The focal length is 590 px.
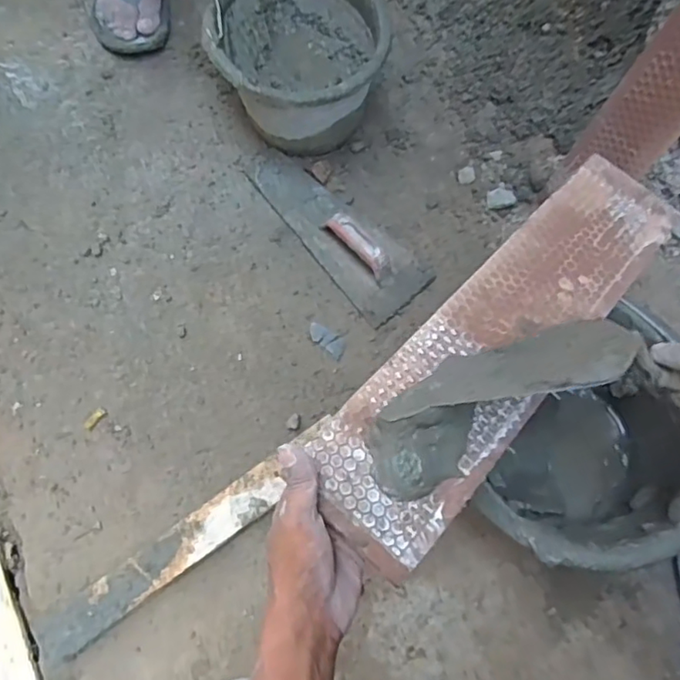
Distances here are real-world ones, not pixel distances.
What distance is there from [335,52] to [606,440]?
22.50 inches

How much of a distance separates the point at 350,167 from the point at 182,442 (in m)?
0.43

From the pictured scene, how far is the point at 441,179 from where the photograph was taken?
0.82 metres

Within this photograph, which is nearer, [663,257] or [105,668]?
[105,668]

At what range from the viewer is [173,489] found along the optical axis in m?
0.68

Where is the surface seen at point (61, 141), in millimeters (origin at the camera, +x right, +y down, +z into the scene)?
(-402, -286, 858)

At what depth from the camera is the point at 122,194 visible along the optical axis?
2.695 feet

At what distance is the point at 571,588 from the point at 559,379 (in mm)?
352

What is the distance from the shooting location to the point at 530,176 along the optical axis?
791mm

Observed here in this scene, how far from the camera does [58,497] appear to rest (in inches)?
26.59

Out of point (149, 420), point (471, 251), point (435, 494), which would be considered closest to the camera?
point (435, 494)

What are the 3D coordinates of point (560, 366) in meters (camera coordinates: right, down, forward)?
(0.151, 0.018, 0.408)

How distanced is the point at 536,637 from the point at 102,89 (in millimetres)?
927

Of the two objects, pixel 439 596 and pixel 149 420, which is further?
pixel 149 420

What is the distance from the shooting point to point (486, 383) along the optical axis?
422mm

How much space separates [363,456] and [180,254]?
1.501ft

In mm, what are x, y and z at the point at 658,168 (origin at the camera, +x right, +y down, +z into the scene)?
(419, -226, 784)

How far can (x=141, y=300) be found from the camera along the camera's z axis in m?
0.76

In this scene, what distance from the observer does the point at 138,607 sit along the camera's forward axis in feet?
2.04

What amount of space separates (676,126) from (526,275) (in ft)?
0.82

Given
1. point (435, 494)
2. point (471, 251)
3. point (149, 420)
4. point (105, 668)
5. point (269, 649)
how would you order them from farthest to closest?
point (471, 251) → point (149, 420) → point (105, 668) → point (435, 494) → point (269, 649)

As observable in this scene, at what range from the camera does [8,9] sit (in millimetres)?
948
